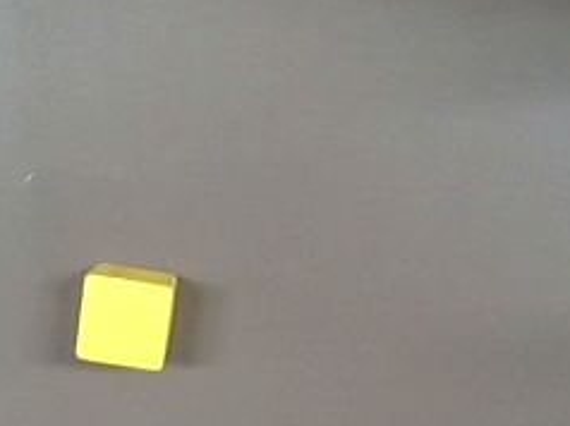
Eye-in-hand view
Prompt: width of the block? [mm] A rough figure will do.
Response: 51 mm

